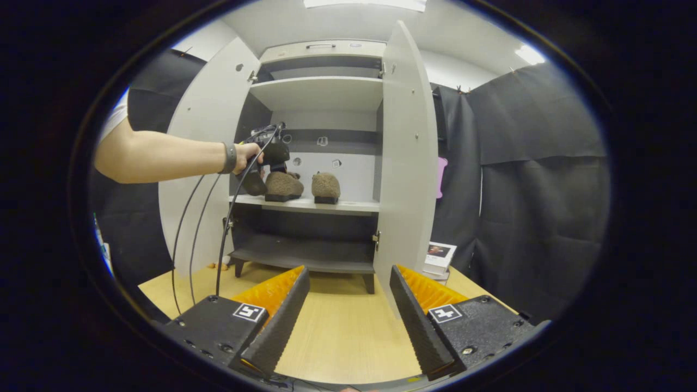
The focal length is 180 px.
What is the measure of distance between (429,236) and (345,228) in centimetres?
52.6

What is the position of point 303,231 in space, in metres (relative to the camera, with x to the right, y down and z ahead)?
(-0.196, 0.148, 0.708)

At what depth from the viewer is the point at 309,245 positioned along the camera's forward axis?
597 mm

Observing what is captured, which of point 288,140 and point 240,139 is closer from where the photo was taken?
point 240,139

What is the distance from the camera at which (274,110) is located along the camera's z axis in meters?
0.651

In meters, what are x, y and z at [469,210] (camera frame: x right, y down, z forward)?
(0.753, 0.073, 0.911)

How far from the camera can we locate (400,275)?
0.399 ft

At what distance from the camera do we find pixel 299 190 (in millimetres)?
498

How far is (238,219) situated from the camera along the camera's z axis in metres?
0.514

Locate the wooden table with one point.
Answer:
(337, 332)

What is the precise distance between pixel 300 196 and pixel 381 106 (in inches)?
18.02

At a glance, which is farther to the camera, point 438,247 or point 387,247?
point 438,247

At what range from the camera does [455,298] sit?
76mm

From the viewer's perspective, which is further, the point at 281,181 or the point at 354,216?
the point at 354,216

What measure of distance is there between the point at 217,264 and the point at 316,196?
52.3 cm

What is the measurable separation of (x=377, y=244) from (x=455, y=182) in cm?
79.1

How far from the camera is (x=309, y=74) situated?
1.775 ft

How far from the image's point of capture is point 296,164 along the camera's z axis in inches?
28.26

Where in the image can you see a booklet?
(438, 253)
